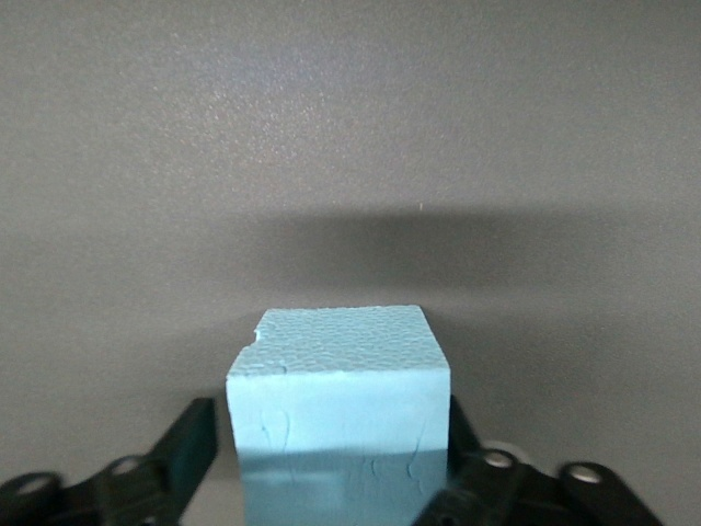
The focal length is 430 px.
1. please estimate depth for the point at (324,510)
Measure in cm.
Close to 11.5 centimetres.
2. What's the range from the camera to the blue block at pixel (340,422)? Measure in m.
The depth is 0.104 metres.
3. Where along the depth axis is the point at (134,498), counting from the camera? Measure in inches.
3.6 inches or so.
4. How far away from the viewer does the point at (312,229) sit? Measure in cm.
Around 15.3 centimetres.
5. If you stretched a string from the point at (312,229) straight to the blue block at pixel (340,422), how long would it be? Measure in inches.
Somewhere around 2.9 inches.
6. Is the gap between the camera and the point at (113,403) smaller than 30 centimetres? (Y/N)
Y
